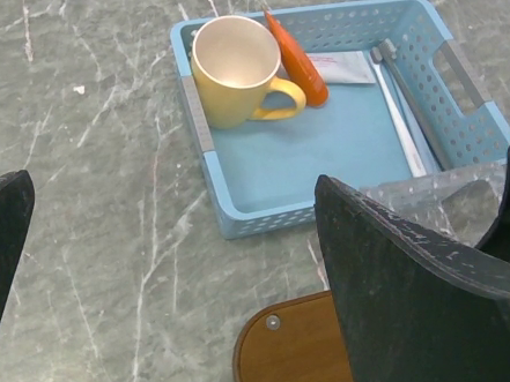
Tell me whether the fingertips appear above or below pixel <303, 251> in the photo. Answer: The fingertips appear above pixel <303, 251> in the photo.
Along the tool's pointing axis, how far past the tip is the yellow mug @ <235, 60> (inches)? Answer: The yellow mug @ <235, 60>: 10.6 in.
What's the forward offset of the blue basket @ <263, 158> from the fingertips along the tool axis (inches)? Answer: 8.7 in or so.
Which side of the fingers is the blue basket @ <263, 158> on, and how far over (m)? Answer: 0.077 m right, approximately.
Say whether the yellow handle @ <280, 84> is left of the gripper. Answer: No
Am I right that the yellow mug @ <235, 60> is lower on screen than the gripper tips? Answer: No.
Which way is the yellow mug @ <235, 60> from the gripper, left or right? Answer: Right, as far as I can tell.
